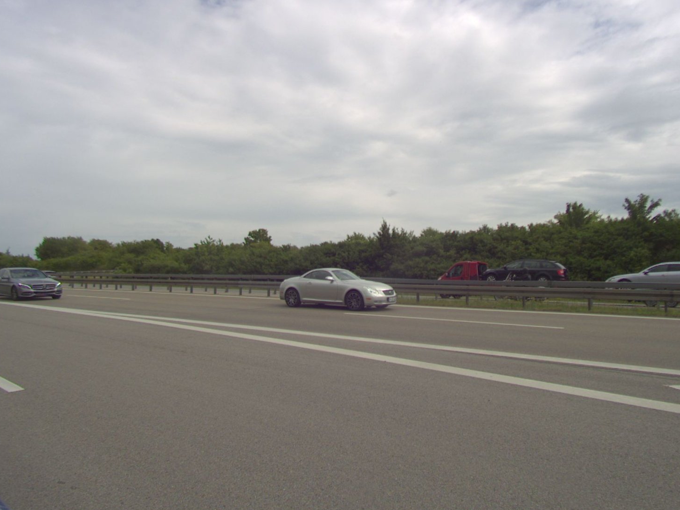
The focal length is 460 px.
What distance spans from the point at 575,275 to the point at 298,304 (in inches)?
585

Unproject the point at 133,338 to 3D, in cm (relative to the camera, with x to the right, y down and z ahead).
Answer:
(-423, 166, 957)

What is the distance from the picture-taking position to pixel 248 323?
38.5 ft

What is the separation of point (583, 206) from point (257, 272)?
103 ft

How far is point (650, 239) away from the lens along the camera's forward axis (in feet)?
103

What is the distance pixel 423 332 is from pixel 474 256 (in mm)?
29594

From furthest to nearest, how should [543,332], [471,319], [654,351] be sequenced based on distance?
[471,319] > [543,332] > [654,351]

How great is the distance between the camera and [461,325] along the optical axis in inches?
437

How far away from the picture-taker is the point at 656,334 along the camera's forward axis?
9.44 meters

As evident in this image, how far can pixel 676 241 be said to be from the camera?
31.4 m

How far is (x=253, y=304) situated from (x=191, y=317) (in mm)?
5154

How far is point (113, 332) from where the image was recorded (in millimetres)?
10388

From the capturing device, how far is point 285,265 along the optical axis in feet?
157

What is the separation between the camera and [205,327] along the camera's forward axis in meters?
10.9

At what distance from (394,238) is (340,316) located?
28528 millimetres

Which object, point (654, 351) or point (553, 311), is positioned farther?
point (553, 311)

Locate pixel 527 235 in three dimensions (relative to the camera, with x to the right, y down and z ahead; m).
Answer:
(14.71, -1.47, 36.33)

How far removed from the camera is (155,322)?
40.1 feet

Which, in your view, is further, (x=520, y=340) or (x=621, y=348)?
(x=520, y=340)

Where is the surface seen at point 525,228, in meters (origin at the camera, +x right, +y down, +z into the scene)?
(15.65, -2.21, 39.03)

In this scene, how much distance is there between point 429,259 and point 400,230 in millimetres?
3534

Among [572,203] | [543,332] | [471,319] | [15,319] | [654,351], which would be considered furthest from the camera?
[572,203]

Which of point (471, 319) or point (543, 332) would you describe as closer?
point (543, 332)
